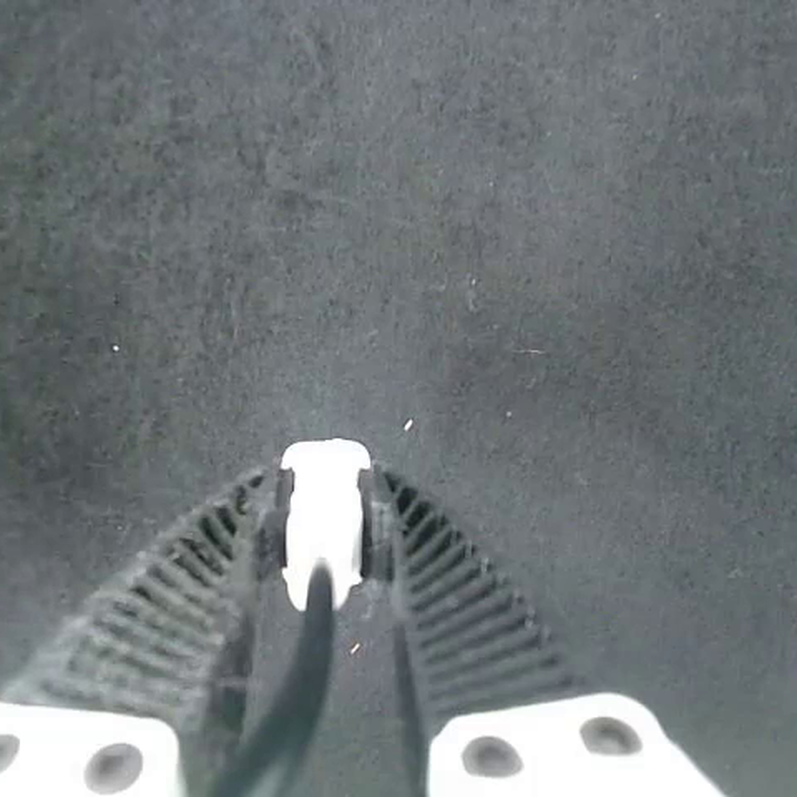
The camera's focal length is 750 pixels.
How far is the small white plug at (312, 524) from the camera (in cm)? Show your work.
Real size ≈ 1.3 cm
Endpoints: (285, 525), (363, 524)
Apparent size = sqrt((363 - 285)^2 + (525 - 524)^2) = 78 px
Distance from the camera = focal length * real size / apparent size = 750 * 1.3 / 78 = 12.5 cm
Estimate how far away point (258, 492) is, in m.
0.121
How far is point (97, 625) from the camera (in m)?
0.089
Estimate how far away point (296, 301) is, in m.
0.173
